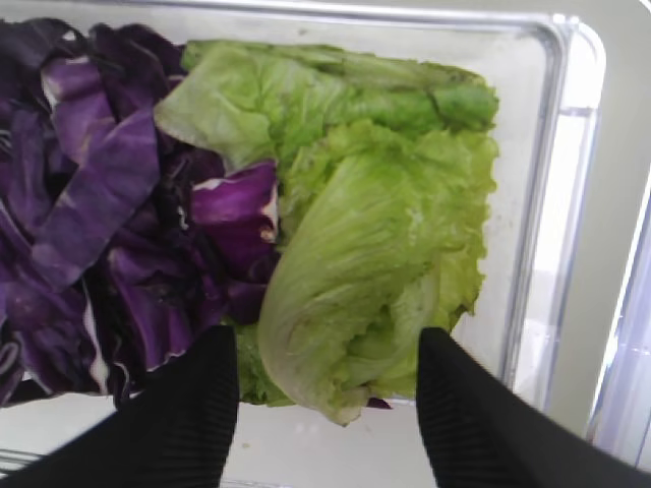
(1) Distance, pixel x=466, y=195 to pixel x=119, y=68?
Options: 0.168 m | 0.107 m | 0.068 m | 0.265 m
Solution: 0.107 m
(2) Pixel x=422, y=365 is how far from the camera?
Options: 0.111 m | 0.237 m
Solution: 0.111 m
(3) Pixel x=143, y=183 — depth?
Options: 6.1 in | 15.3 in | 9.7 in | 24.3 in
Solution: 6.1 in
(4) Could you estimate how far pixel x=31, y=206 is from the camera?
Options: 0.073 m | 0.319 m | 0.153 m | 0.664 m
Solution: 0.153 m
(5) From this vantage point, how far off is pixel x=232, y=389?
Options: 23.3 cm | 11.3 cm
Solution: 11.3 cm
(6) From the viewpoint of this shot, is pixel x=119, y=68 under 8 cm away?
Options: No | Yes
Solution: No
